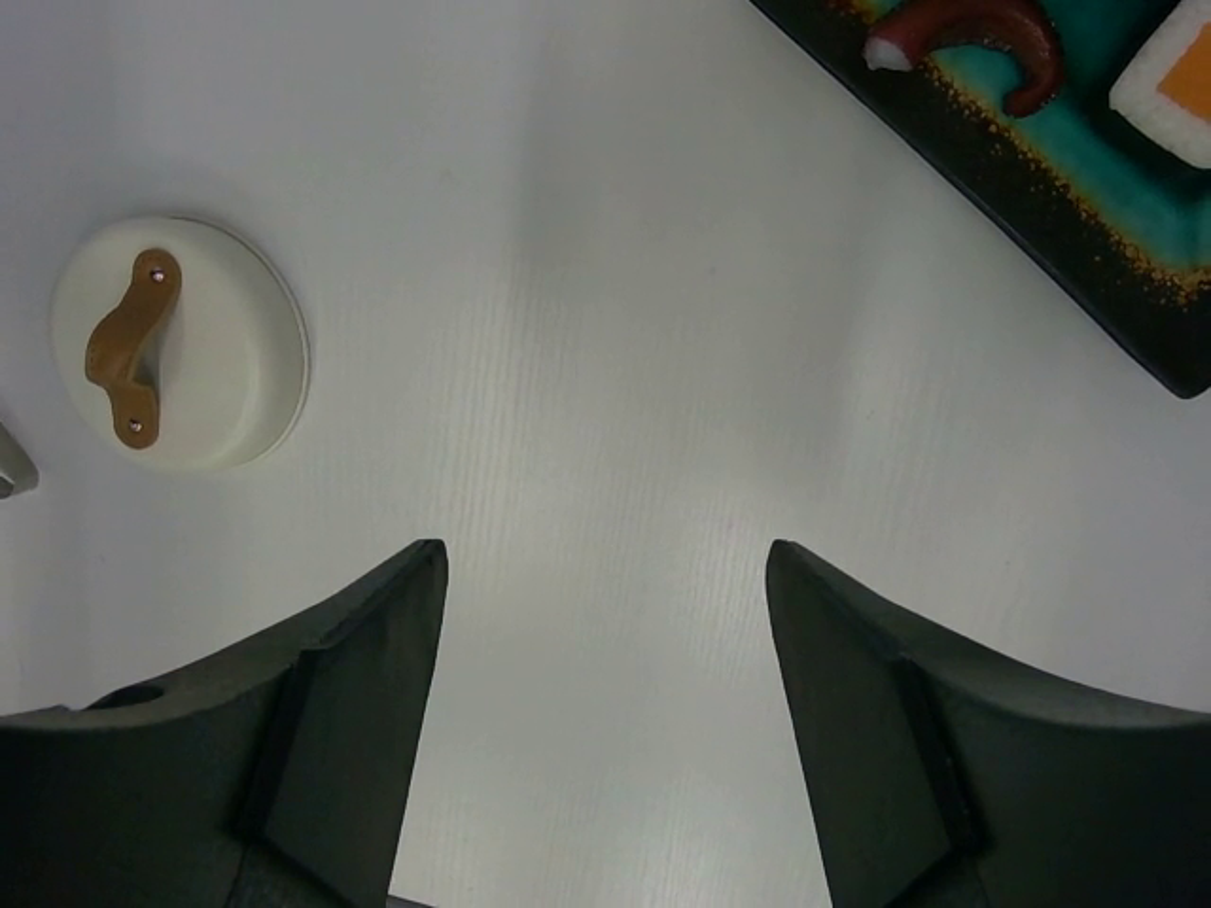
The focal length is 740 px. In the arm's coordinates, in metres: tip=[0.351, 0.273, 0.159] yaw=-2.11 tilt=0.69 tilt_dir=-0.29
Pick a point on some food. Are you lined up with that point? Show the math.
Food: pixel (1015, 27)
Spot straight below the gripper: (683, 435)
Gap right in the picture ≈ 0.100 m
Gap up in the picture ≈ 0.130 m
Picture right, in the arm's axes = (cos(yaw), sin(yaw)) = (cos(-2.11), sin(-2.11)) = (-0.513, -0.858)
Picture up, in the arm's axes = (-sin(yaw), cos(yaw)) = (0.858, -0.513)
Move = gap right × picture right + gap up × picture up = 0.100 × (-0.513, -0.858) + 0.130 × (0.858, -0.513) = (0.060, -0.152) m
New position = tip + move = (0.351, 0.273) + (0.060, -0.152) = (0.411, 0.121) m
Distance to move = √(0.060² + (-0.152)²) = 0.163 m
Lined up (within 0.02 m)? 0.163 ≥ 0.02, so no
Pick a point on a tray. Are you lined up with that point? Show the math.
Tray: pixel (1100, 207)
Spot straight below the gripper: (683, 435)
Gap right in the picture ≈ 0.134 m
Gap up in the picture ≈ 0.079 m
Picture right, in the arm's axes = (cos(yaw), sin(yaw)) = (cos(-2.11), sin(-2.11)) = (-0.513, -0.858)
Picture up, in the arm's axes = (-sin(yaw), cos(yaw)) = (0.858, -0.513)
Move = gap right × picture right + gap up × picture up = 0.134 × (-0.513, -0.858) + 0.079 × (0.858, -0.513) = (-0.001, -0.155) m
New position = tip + move = (0.351, 0.273) + (-0.001, -0.155) = (0.350, 0.118) m
Distance to move = √((-0.001)² + (-0.155)²) = 0.155 m
Lined up (within 0.02 m)? 0.155 ≥ 0.02, so no
